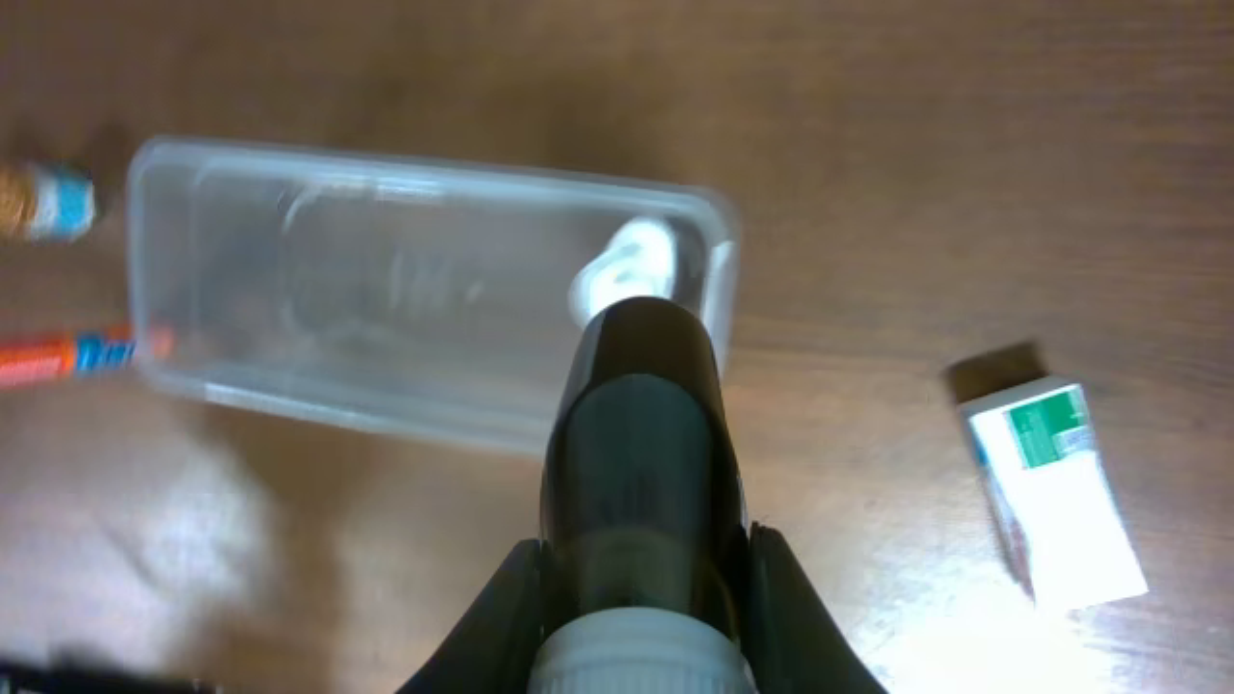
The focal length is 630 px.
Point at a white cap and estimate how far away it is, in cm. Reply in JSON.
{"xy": [627, 648], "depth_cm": 6.8}
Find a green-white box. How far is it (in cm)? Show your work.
Location: (1030, 423)
Edges: (1016, 386), (1087, 604)
Apparent span = √((1087 − 1016)² + (604 − 386)²) = 229 px
Actual span ≈ 12.4 cm
Distance from the camera = focal length × actual span / apparent span = 630 × 12.4 / 229 = 34.1 cm
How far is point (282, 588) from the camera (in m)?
0.477
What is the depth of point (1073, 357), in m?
0.343
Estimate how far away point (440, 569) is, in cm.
44.6
